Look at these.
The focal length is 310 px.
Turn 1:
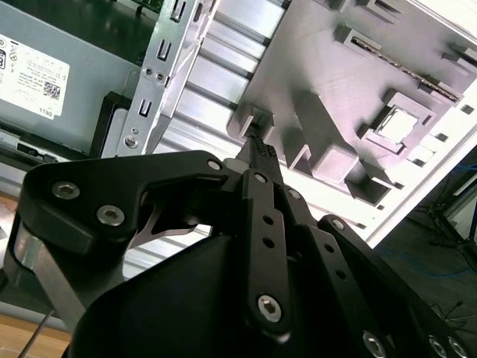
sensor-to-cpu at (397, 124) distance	353 millimeters
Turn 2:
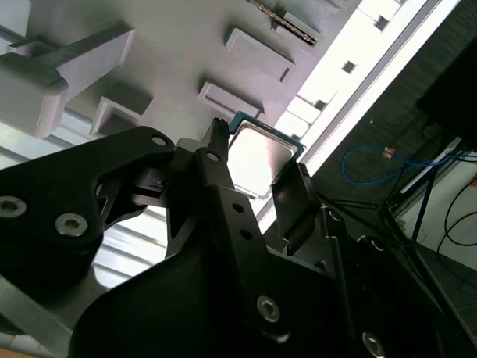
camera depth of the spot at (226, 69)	260 millimeters
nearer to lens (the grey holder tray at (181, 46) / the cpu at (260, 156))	The cpu
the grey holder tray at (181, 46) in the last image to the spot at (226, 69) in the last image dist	41 millimeters
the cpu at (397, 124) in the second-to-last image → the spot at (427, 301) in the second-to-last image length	1960 millimeters
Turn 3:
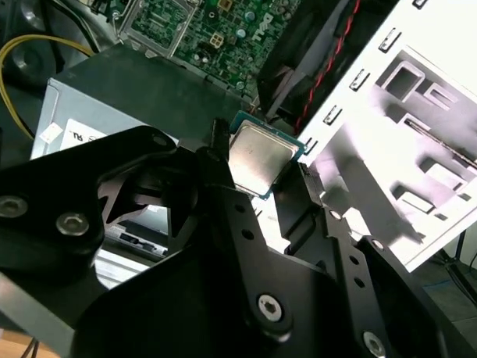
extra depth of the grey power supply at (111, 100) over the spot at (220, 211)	104 millimeters
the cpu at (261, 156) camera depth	147 millimeters
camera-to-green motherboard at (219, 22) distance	284 millimeters
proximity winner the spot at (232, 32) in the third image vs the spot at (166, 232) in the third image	The spot at (166, 232) in the third image
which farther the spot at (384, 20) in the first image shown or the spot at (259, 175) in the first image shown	The spot at (384, 20) in the first image shown
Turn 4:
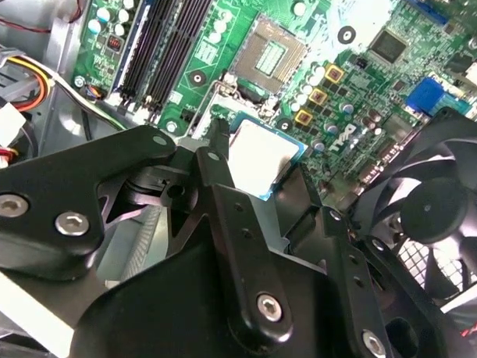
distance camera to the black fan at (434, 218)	157 millimeters
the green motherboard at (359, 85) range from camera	225 millimeters
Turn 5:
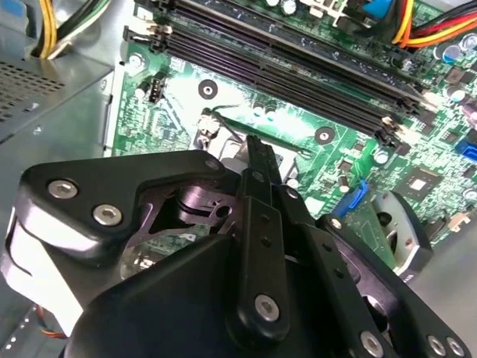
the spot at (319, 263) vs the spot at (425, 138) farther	The spot at (425, 138)
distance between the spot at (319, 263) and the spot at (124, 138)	162 millimeters
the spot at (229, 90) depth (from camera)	178 millimeters
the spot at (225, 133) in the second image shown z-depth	135 millimeters
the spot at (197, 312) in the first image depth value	65 millimeters
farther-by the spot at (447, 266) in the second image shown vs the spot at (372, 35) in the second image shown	1323 millimeters
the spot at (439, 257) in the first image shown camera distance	1662 millimeters
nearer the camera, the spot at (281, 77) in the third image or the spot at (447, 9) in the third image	The spot at (281, 77) in the third image
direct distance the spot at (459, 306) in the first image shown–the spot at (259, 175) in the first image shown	2347 millimeters
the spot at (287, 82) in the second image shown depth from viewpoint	265 millimeters
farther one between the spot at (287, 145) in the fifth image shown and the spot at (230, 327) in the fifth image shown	The spot at (287, 145) in the fifth image shown
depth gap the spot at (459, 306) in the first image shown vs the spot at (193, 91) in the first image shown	1530 millimeters
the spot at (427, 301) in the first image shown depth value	1863 millimeters
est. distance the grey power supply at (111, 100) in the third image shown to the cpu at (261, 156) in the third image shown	105 millimeters
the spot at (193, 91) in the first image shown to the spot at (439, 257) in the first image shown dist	1805 millimeters
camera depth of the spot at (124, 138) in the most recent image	204 millimeters
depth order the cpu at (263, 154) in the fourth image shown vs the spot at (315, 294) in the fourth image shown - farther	The cpu at (263, 154) in the fourth image shown
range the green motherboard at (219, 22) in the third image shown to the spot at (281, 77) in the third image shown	106 millimeters
